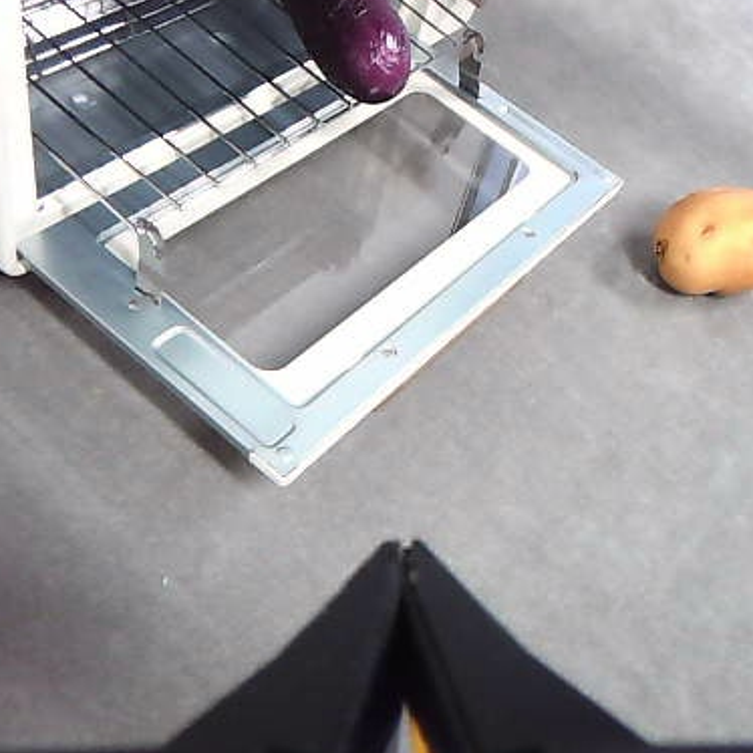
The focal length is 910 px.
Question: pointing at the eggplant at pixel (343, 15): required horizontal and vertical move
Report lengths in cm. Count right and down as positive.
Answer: [-2.8, -8.4]

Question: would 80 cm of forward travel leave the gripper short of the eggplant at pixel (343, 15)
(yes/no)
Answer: No.

